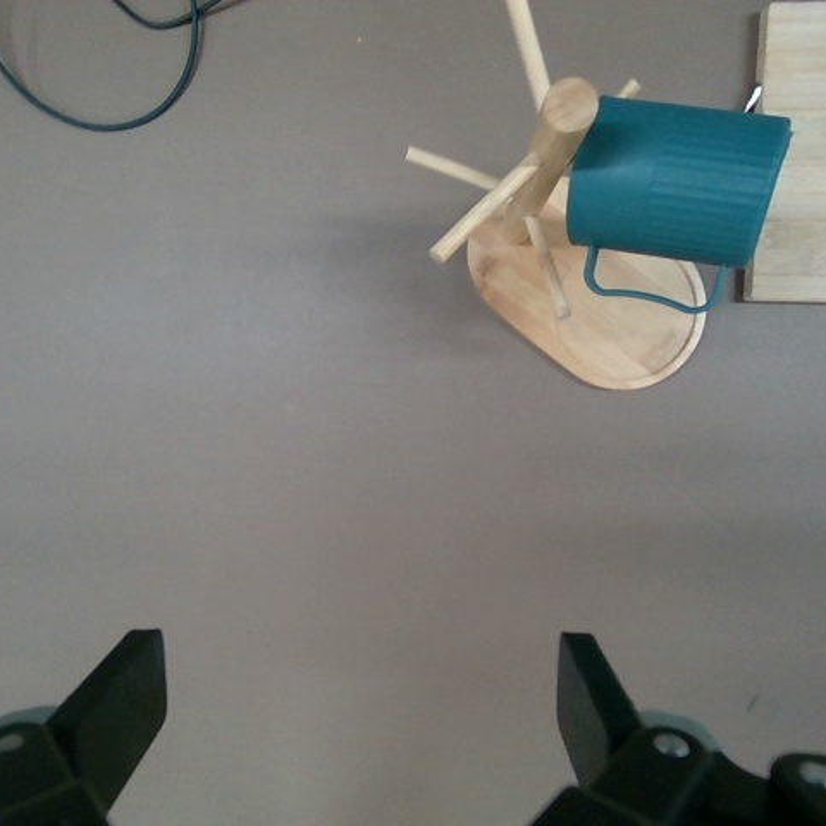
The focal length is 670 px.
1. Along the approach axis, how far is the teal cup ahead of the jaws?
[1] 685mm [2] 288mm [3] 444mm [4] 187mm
4
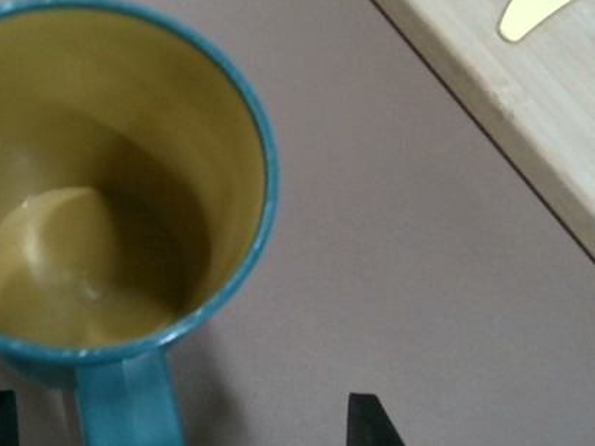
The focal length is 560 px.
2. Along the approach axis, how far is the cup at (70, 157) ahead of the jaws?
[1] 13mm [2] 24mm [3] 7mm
2
